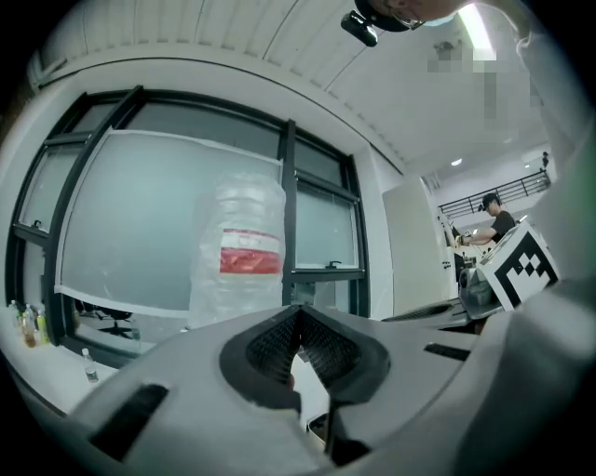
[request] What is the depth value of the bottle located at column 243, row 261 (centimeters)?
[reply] It's about 27.9 centimeters away.
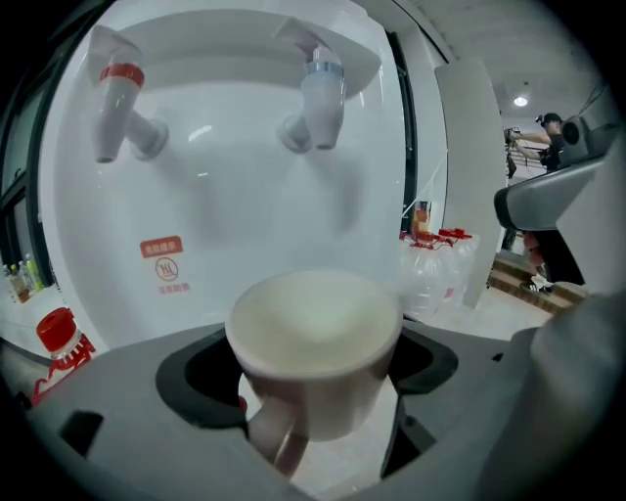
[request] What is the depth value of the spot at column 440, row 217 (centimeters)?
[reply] It's about 85.2 centimeters away.
